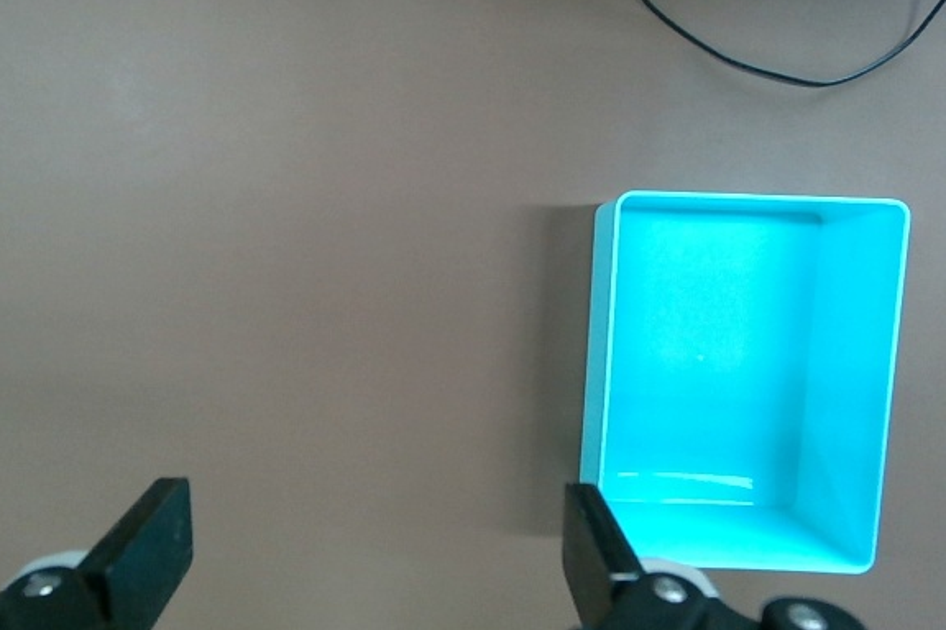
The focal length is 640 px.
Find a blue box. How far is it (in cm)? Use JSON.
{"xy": [743, 328], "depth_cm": 61.8}
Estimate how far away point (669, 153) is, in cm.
60.4
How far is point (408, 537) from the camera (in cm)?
64.0
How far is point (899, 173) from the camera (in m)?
0.604
